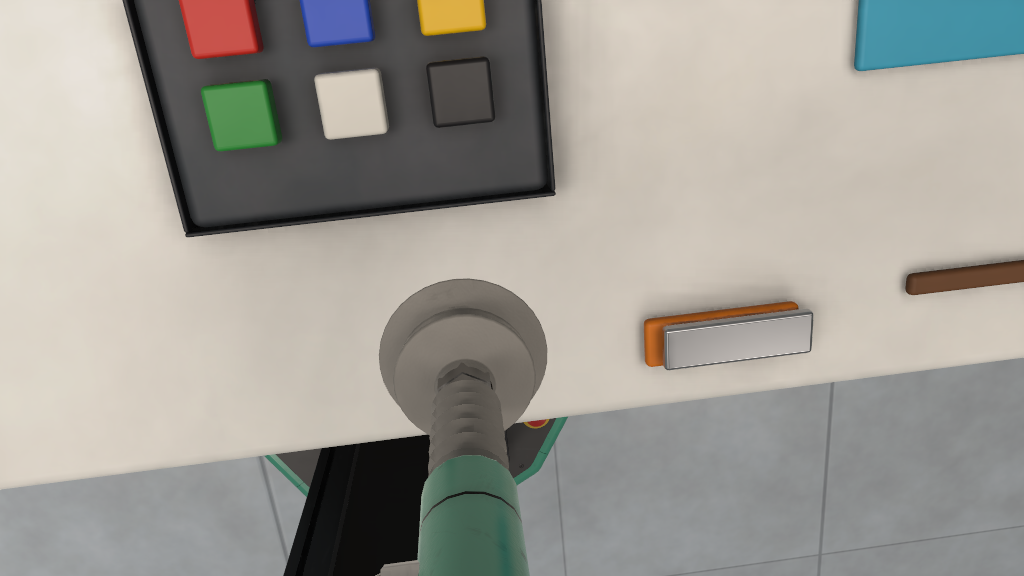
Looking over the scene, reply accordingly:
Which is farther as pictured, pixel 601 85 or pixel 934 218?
pixel 934 218

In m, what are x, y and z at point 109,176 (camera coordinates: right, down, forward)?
(-0.246, -0.068, 0.433)

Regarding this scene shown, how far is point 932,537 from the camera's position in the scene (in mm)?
1668

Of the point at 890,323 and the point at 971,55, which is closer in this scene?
the point at 971,55

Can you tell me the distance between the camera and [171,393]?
0.485 m

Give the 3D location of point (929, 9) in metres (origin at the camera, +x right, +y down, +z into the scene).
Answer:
(0.256, -0.171, 0.433)

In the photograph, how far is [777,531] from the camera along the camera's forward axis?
5.321 ft

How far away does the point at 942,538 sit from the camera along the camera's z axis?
1.672 metres

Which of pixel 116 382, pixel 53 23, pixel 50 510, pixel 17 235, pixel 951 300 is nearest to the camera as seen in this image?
pixel 53 23

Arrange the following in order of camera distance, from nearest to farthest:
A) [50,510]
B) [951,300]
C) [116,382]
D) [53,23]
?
1. [53,23]
2. [116,382]
3. [951,300]
4. [50,510]

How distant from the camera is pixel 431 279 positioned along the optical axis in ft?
1.552

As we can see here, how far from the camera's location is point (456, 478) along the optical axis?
12.3 centimetres

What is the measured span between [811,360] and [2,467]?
58.1 cm

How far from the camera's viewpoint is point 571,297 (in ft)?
1.596

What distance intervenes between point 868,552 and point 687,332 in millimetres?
1511

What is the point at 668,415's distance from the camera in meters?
1.490

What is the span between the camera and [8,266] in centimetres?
44.6

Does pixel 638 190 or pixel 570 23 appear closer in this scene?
pixel 570 23

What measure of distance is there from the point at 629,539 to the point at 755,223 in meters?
1.274

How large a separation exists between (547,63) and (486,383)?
1.021 feet

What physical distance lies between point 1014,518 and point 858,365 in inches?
61.15

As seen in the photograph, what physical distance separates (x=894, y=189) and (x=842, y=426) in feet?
3.973

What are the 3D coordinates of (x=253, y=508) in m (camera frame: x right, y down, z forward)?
(-0.541, 0.462, 1.480)
